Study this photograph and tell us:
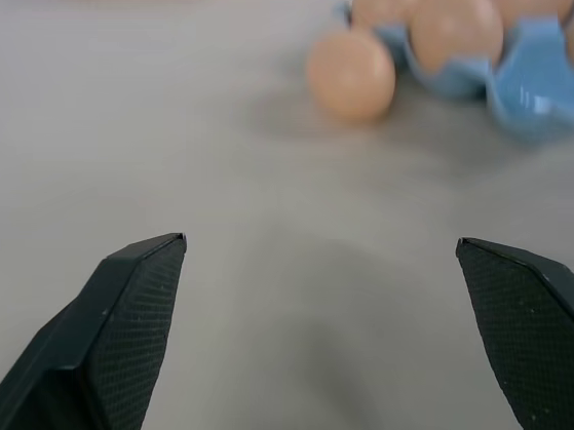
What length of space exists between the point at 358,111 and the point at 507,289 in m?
0.123

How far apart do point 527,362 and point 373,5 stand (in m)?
0.187

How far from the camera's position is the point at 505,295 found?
0.080 m

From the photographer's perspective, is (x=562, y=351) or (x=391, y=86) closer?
(x=562, y=351)

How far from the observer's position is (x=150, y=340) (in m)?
0.078

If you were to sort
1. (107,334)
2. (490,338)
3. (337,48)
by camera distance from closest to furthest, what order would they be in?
(107,334) → (490,338) → (337,48)

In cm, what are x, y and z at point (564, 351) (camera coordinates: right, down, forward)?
(4.5, 2.2, 6.3)

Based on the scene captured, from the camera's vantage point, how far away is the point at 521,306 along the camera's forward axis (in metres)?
0.074

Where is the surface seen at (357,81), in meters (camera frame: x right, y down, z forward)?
(0.031, -0.059, 0.178)

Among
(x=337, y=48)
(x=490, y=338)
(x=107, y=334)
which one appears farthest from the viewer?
(x=337, y=48)

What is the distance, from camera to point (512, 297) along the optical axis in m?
0.077

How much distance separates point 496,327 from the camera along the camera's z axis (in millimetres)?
82

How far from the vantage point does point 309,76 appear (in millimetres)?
192

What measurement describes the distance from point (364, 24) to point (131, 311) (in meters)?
0.192

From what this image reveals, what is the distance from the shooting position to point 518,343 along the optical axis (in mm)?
75

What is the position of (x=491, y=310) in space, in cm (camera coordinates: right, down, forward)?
(4.4, 2.1, 8.5)

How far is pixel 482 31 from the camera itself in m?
0.173

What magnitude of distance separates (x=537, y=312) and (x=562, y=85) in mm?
145

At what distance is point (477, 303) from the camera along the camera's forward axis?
0.301 feet

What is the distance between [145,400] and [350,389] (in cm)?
5.7

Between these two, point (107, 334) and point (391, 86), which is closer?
point (107, 334)
